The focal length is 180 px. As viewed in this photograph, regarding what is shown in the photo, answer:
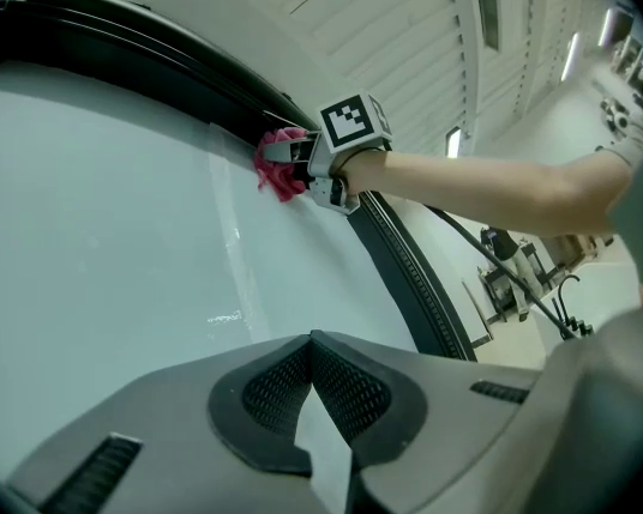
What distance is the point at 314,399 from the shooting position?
0.146 metres

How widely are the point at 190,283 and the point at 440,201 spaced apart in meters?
0.272

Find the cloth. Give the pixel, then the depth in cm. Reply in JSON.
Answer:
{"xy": [280, 169], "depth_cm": 27.1}

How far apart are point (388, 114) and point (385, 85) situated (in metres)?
0.335

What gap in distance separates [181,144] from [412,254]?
536mm

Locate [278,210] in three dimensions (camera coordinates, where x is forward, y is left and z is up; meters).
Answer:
(0.260, 0.063, 0.070)

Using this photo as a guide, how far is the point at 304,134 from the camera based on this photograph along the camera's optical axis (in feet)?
0.812

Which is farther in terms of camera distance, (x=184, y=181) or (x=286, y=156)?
(x=286, y=156)

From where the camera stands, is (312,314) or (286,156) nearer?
(312,314)

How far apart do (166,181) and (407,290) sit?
1.641 ft

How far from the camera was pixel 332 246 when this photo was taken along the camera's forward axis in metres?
0.339

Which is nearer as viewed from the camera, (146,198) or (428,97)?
(146,198)

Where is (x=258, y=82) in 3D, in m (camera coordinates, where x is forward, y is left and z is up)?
(0.206, 0.098, 0.282)

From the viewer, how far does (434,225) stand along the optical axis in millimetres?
3000

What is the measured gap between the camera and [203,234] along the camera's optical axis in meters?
0.139

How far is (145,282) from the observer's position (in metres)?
0.086

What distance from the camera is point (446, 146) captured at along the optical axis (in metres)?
1.809

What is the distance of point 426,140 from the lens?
6.853 feet
